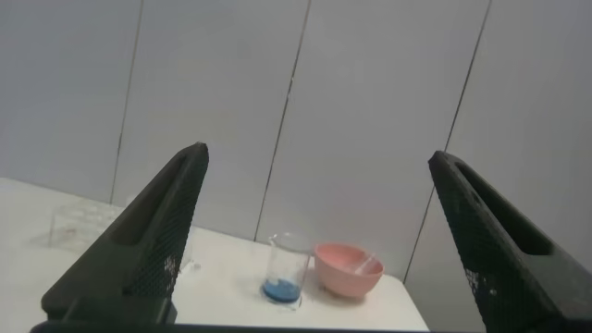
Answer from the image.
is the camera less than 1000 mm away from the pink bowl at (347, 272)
Yes.
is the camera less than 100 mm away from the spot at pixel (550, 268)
Yes.
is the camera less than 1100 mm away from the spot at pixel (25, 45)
Yes.
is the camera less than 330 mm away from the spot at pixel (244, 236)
No.
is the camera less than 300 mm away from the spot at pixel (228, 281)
No.
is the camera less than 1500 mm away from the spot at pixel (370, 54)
Yes.
